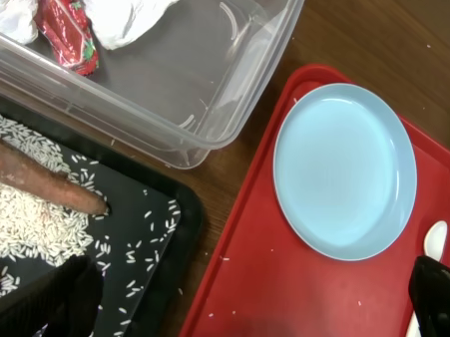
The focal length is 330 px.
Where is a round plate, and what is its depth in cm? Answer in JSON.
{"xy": [345, 170], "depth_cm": 35.4}
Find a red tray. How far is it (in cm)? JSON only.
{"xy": [278, 291], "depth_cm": 30.9}
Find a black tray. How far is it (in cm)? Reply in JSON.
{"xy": [161, 287], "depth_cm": 26.5}
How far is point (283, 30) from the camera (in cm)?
22.5
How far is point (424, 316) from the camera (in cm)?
8.7
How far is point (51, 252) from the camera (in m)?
0.240
